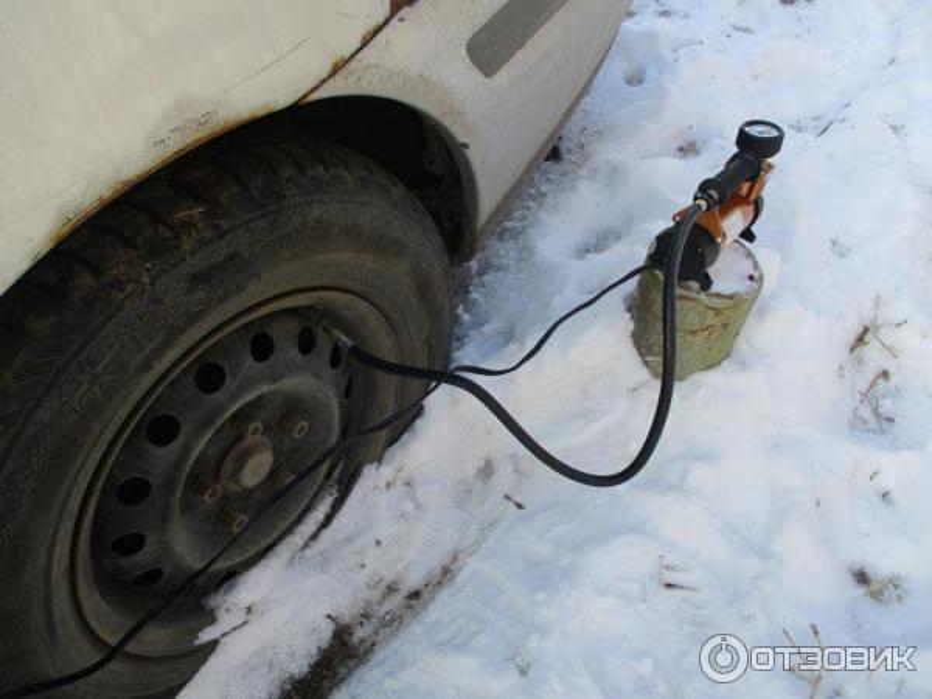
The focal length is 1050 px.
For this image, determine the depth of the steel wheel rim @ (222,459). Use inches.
approx. 36.3 inches

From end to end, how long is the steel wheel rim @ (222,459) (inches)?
approx. 14.6 inches

